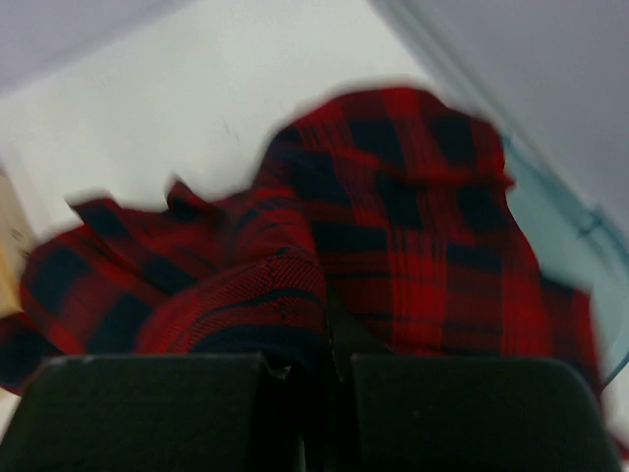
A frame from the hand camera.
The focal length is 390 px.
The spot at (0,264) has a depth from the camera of 0.36 metres.
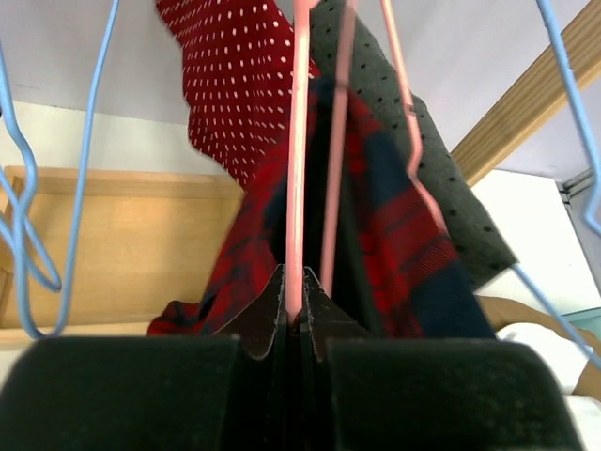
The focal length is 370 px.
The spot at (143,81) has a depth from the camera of 0.57 metres.
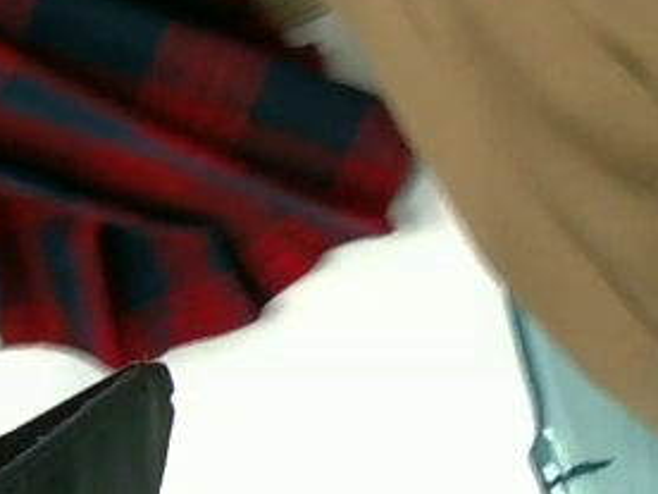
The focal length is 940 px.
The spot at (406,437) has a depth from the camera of 0.39 metres.
